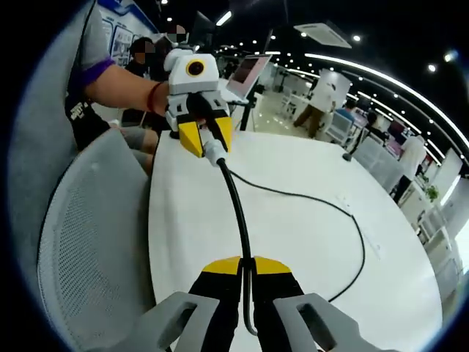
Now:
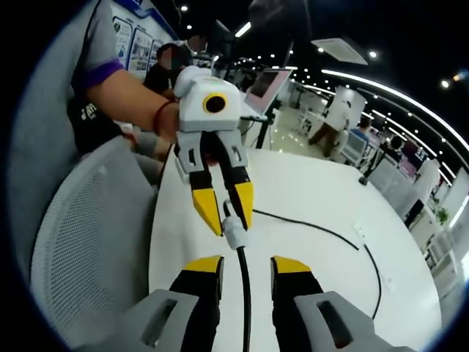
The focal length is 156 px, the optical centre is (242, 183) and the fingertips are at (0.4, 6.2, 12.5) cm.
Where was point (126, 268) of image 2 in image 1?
[127, 261]
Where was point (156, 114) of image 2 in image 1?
[150, 93]
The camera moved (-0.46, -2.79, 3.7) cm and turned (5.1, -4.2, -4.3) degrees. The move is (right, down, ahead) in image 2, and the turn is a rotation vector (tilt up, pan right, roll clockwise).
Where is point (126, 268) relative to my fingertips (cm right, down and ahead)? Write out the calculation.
In image 1: (127, 261)
Lens distortion: too large to triangulate
Depth ≈ 17.3 cm
Right of the camera ≈ -19.0 cm
Down from the camera ≈ 14.0 cm
Offset = (right, down, depth) − fingertips = (-19.0, 14.0, 17.3) − (0.4, 6.2, 12.5) = (-19.4, 7.8, 4.8) cm
If I closed now, would that point be between the fingertips? no
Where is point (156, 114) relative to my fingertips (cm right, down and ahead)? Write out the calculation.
In image 1: (150, 93)
Lens distortion: too large to triangulate
Depth ≈ 21.9 cm
Right of the camera ≈ -14.7 cm
Down from the camera ≈ -11.8 cm
Offset = (right, down, depth) − fingertips = (-14.7, -11.8, 21.9) − (0.4, 6.2, 12.5) = (-15.1, -18.0, 9.4) cm
If I closed now, would that point be between the fingertips? no
